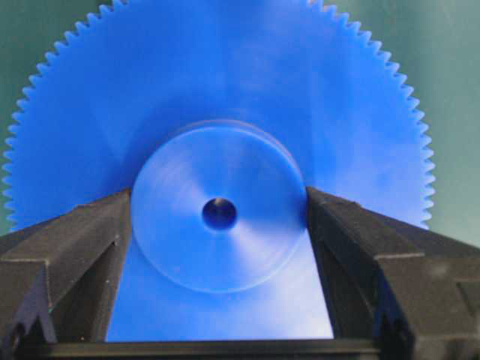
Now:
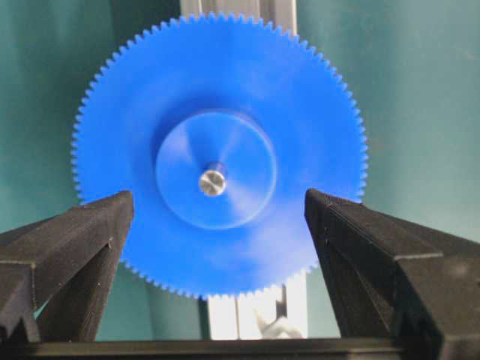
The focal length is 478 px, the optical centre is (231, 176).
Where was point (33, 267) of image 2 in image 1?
on the gripper
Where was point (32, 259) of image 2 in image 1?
on the gripper
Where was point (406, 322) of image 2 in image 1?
on the gripper
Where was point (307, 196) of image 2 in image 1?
on the gripper
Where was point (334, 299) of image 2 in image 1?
on the gripper
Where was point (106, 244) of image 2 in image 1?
on the gripper
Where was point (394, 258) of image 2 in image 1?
on the gripper
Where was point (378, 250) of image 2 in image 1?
on the gripper
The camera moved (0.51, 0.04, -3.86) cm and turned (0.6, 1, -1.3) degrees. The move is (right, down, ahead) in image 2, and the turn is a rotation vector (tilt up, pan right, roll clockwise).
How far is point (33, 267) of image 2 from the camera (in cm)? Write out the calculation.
Match in image 1: it moves with the camera, so can't triangulate
Depth by eye: about 9.7 cm
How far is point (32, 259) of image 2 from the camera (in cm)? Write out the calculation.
Match in image 1: it moves with the camera, so can't triangulate
Depth by eye: about 10.0 cm
